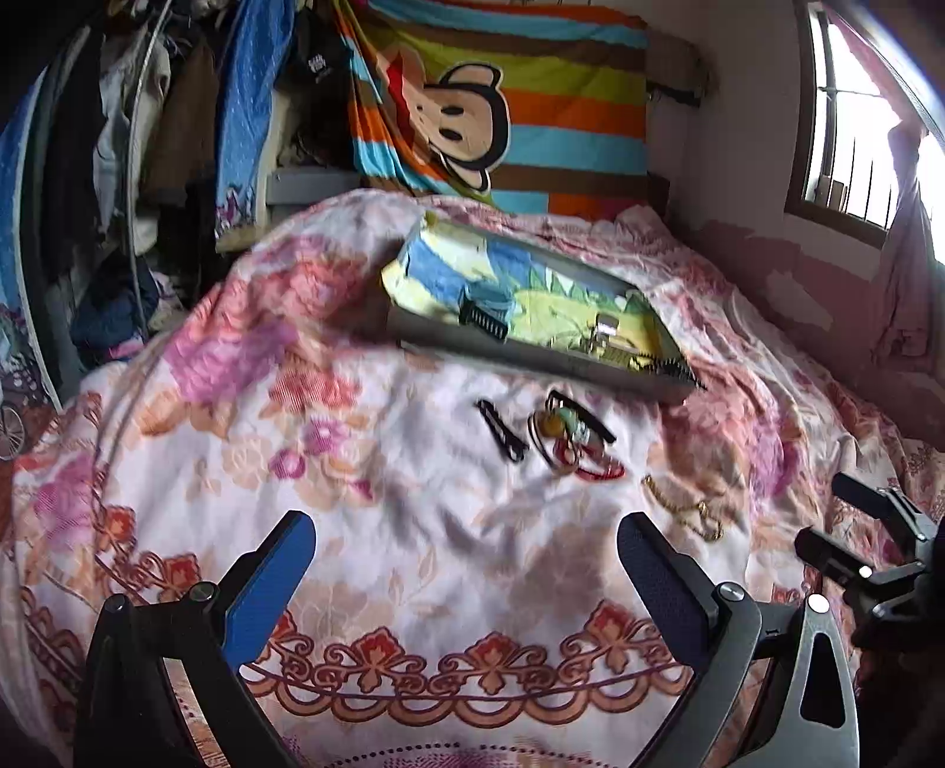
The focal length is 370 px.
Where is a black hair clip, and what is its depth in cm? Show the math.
Position in the image: (502, 432)
Endpoints: (475, 403), (523, 460)
Apparent size = √((523 - 475)² + (460 - 403)²) = 75 px
True size ≈ 5.6 cm
Depth = focal length · true size / apparent size = 370 · 5.6 / 75 = 27.6 cm
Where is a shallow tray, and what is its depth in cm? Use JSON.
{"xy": [532, 355], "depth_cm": 32.8}
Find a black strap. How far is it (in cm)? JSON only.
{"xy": [485, 316], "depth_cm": 29.0}
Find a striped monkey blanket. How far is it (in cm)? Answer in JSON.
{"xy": [508, 113], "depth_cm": 123.0}
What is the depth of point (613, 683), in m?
0.100
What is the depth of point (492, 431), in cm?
25.9
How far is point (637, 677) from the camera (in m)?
0.100
